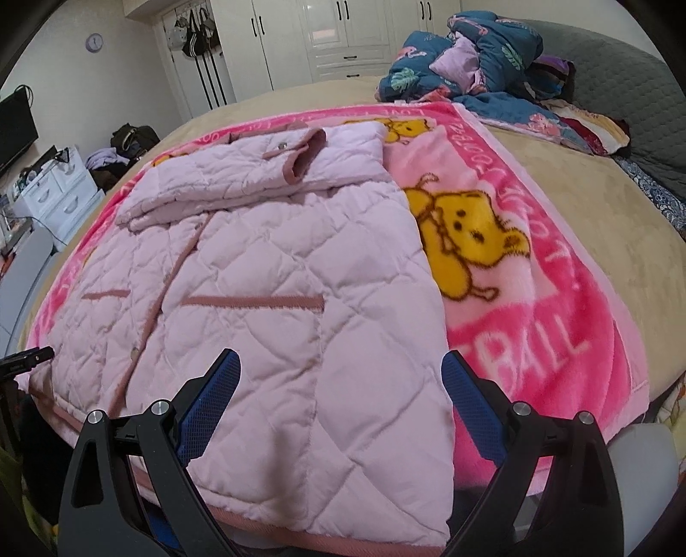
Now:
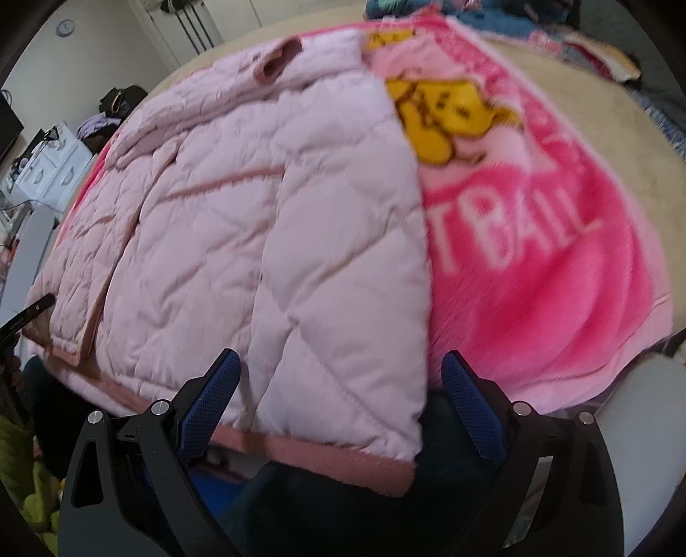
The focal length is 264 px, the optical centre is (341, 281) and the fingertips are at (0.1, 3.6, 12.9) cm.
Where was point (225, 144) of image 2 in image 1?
[255, 250]
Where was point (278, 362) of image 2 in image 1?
[340, 489]
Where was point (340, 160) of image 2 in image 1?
[378, 304]
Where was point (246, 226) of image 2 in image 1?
[294, 363]
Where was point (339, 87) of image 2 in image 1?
[367, 202]
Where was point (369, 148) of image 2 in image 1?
[403, 290]
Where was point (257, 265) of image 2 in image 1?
[310, 404]
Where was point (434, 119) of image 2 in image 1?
[452, 244]
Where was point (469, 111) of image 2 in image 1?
[483, 235]
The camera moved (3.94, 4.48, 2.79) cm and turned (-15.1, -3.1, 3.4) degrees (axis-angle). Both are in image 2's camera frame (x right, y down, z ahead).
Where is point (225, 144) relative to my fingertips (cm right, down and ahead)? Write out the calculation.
In image 1: (255, 250)
Lens distortion: too large to triangulate
Depth: about 22.4 cm
Right of the camera: about -11.8 cm
Down from the camera: about -14.0 cm
Offset = (right, down, depth) - fingertips = (-11.8, -14.0, 22.4) - (0.1, 3.6, 12.9) = (-11.9, -17.6, 9.5) cm
Between the fingers? no
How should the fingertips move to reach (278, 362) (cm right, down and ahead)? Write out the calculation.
In image 1: (340, 489)
Lens distortion: noticeable, but triangulation still works here
Corrected for the turn = (340, 489) rotated by (15.1, 3.1, -3.4) degrees = (362, 393)
Shift in x = 362 - 278 = 84 px
Pixels from centre = 362 - 341 = 21 px
Depth = (focal length * move right - pixels from centre * move ahead) / shift = (264 * 3.94 - 21 * 2.79) / 84 = (1040.16 - 58.59) / 84 = 981.57 / 84 = 11.7 cm
Right of the camera: about -2.9 cm
Down from the camera: about 3.8 cm
Offset = (right, down, depth) - fingertips = (-2.9, 3.8, 11.7) - (0.1, 3.6, 12.9) = (-3.0, 0.2, -1.2) cm
Between the fingers? maybe
